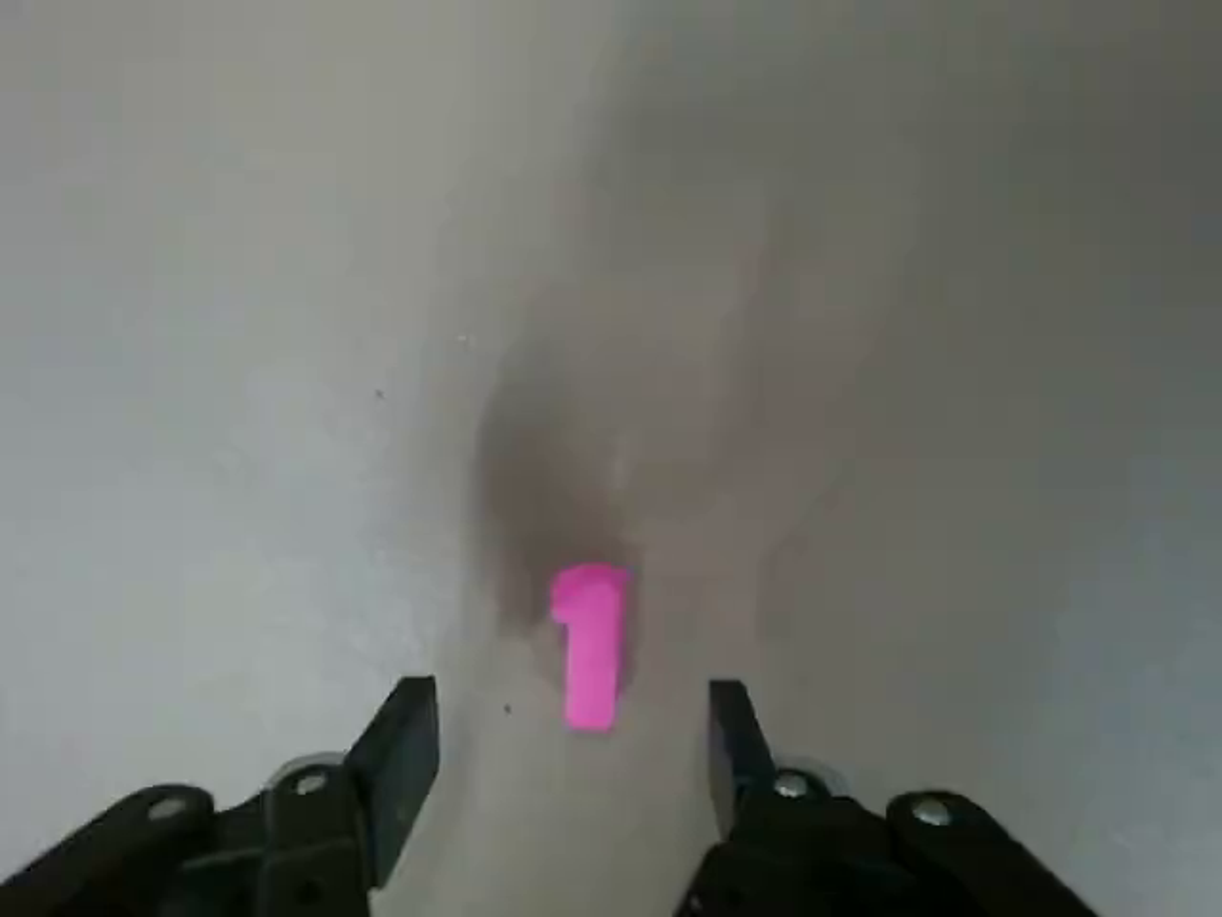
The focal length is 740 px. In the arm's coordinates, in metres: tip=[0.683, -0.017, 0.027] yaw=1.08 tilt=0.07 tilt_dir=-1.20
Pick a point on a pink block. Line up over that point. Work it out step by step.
Pink block: at (587, 591)
Spot straight below the gripper: (583, 674)
Gap right in the picture ≈ 0.001 m
Gap up in the picture ≈ 0.020 m
Picture right, in the arm's axes = (cos(yaw), sin(yaw)) = (cos(1.08), sin(1.08)) = (0.471, 0.882)
Picture up, in the arm's axes = (-sin(yaw), cos(yaw)) = (-0.882, 0.471)
Move = gap right × picture right + gap up × picture up = 0.001 × (0.471, 0.882) + 0.020 × (-0.882, 0.471) = (-0.017, 0.010) m
Goal = tip + move = (0.683, -0.017) + (-0.017, 0.010) = (0.666, -0.007) m
Length of the move = √((-0.017)² + 0.010²) = 0.01972 m
Lined up before the move (within 0.02 m)? 0.01972 < 0.02, so yes
